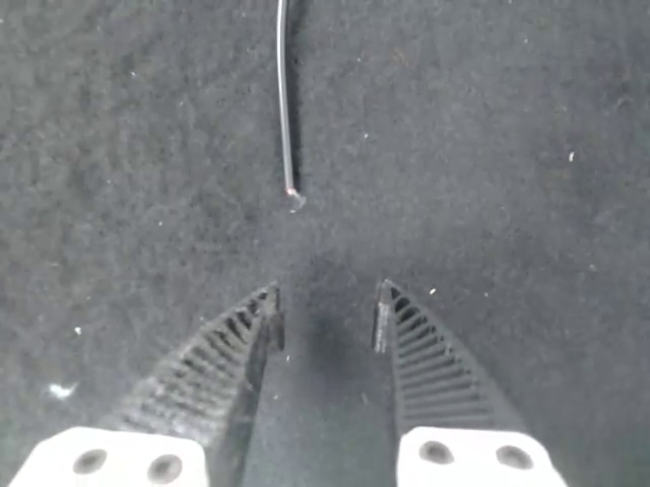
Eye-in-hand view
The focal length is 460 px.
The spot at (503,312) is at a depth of 0.129 metres.
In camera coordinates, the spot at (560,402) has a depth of 0.127 metres.
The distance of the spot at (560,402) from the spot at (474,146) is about 0.075 metres.
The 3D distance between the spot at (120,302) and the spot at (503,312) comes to 0.109 metres.
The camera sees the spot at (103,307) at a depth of 0.133 metres.
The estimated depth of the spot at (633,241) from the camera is 0.129 metres.
